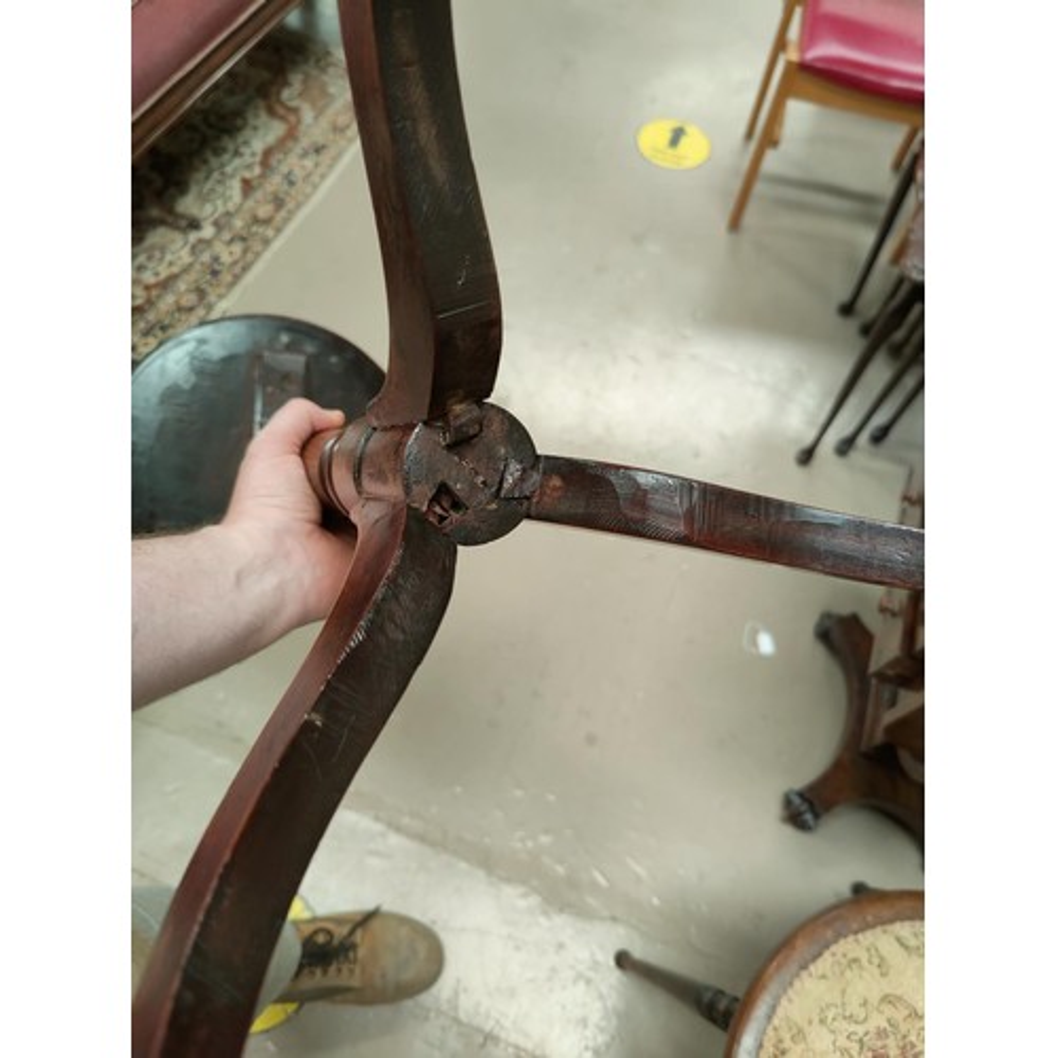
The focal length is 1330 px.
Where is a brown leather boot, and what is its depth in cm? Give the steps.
Position in the image: (362, 959)
Endpoints: (299, 965), (443, 951)
Size in the image = sqrt((443 - 299)^2 + (965 - 951)^2) = 145 px
Actual size ≈ 19.0 cm
Distance from the camera = focal length * actual size / size in the image = 1330 * 19.0 / 145 = 174.3 cm
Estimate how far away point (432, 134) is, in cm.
104.4
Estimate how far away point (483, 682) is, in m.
2.001
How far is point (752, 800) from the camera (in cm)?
197.7
